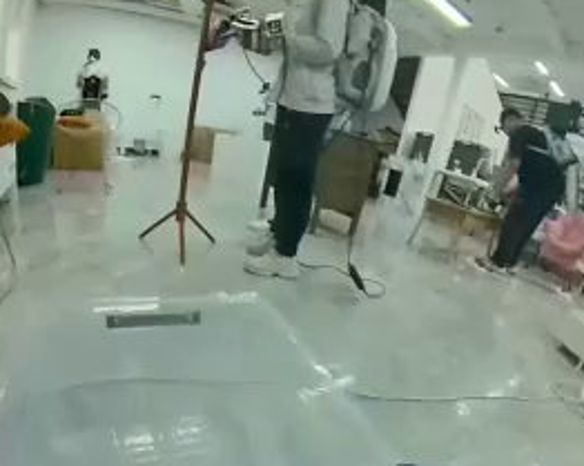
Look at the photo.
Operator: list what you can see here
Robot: People, a tripod stand, a green bin, a cardboard-coloured box, tables, cables, ceiling lights and a pale glossy surface in front.
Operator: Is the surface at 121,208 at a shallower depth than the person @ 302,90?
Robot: no
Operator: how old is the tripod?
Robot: Can't tell from a photo.
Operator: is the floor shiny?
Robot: Yes, the floor is glossy and reflects the light.
